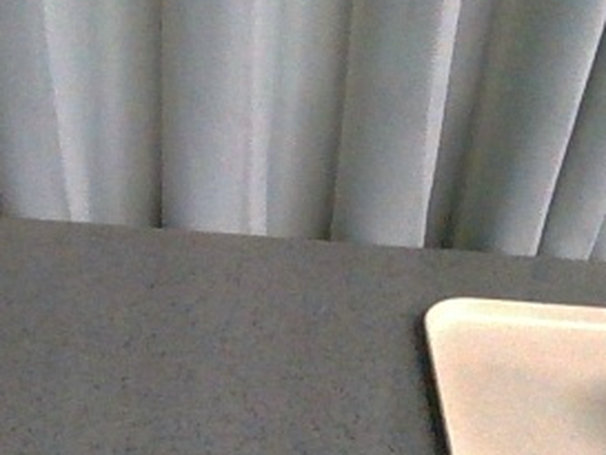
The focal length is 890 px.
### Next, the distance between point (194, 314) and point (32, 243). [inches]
6.4

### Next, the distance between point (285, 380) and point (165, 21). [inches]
10.5

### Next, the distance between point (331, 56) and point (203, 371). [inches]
9.9

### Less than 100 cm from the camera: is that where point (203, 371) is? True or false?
True

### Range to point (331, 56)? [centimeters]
64.8

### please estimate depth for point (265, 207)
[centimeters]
70.5

